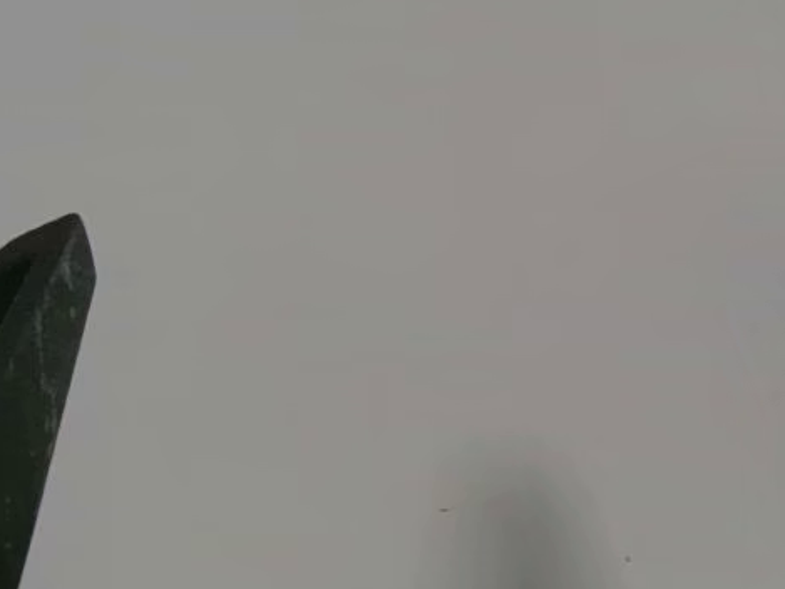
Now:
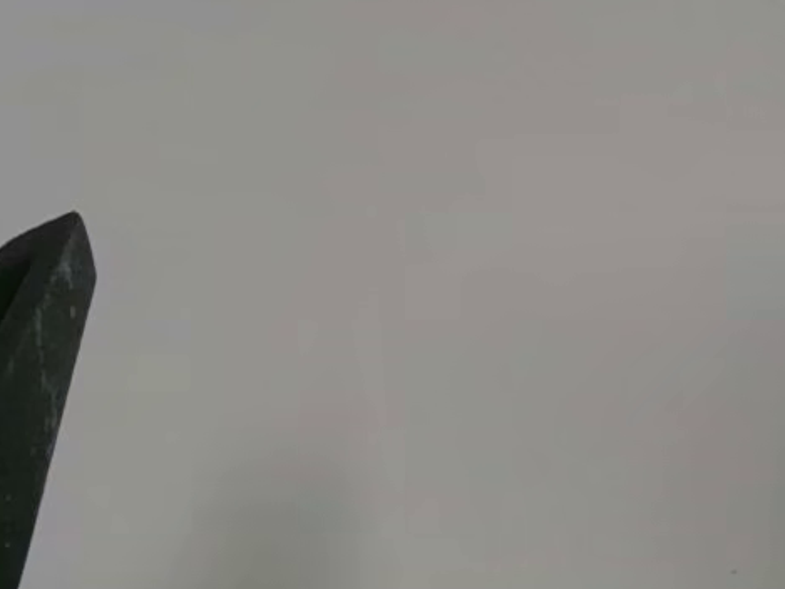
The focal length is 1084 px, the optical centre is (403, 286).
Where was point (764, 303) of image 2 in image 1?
out of view
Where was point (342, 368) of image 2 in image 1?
[540, 199]
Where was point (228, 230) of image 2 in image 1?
[425, 78]
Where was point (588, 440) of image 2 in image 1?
out of view
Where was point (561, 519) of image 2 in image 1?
out of view
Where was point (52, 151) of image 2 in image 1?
[253, 10]
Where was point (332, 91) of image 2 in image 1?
out of view
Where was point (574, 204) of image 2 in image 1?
out of view
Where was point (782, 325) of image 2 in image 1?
out of view
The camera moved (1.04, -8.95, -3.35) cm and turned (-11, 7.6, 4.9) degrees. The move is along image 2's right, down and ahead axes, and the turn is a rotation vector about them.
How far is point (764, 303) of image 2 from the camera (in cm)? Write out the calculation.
In image 1: out of view, so can't triangulate
Estimated depth ≈ 28.7 cm
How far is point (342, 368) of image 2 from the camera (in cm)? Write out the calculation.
In image 1: (540, 199)
Lens distortion: small
Corrected for the turn = (540, 199) rotated by (11, -7.6, -4.9) degrees = (380, -21)
Shift in y = -21 - 368 = -389 px
Pixels from centre = -21 - 286 = -307 px
Depth = (focal length * move down - pixels from centre * move ahead) / shift = (1084 * (-8.95) - (-307) * (-3.35)) / (-389) = (-9701.8 - 1028.45) / (-389) = -10730.25 / (-389) = 27.6 cm
